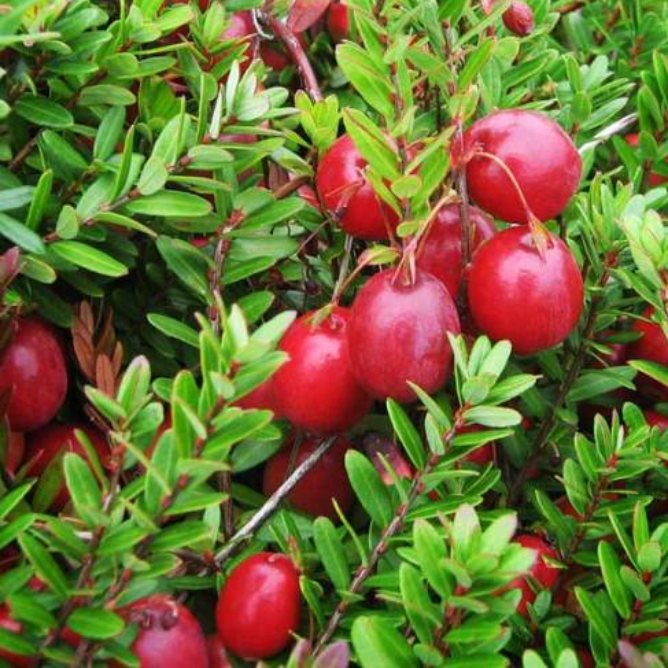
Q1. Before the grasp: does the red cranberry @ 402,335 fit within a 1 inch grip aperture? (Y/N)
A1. Y

